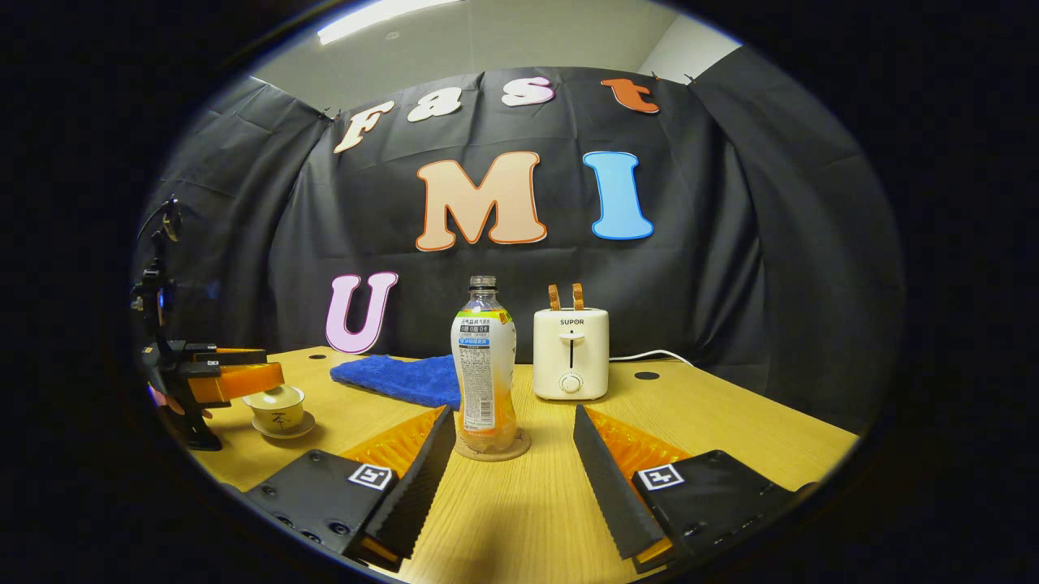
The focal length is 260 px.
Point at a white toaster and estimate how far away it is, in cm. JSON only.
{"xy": [571, 331], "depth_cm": 39.8}
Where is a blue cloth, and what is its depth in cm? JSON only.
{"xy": [420, 382], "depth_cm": 43.6}
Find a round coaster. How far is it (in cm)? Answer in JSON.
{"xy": [521, 444], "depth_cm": 26.1}
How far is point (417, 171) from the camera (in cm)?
79.7
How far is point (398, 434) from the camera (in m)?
0.099
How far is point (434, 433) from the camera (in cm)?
10.1
